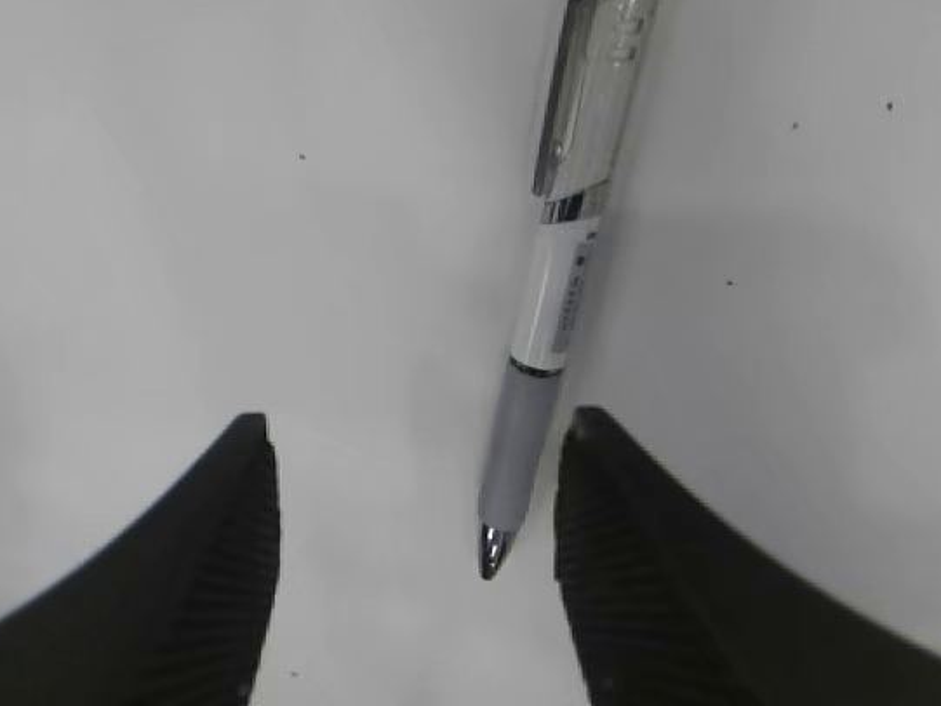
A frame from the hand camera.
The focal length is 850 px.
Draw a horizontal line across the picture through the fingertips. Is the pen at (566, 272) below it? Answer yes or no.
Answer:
No
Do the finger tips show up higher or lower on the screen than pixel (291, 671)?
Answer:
Higher
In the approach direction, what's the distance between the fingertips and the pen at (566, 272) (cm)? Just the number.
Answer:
5.4
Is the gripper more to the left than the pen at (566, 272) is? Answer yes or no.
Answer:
Yes
